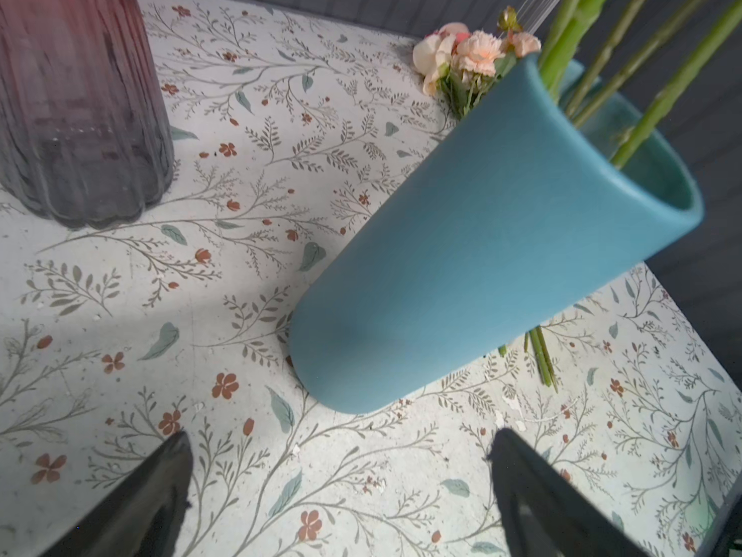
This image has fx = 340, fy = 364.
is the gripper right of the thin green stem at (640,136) Nope.
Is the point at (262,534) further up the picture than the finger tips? Nope.
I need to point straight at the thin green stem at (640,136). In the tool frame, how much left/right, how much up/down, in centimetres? right 10.1, up 7.0
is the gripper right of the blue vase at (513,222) Nope.
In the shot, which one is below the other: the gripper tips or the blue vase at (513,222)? The gripper tips.
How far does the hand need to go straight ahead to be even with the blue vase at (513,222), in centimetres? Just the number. 3.1
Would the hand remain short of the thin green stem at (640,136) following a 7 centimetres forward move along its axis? Nope.
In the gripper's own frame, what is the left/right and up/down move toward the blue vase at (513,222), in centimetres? right 5.1, up 5.1
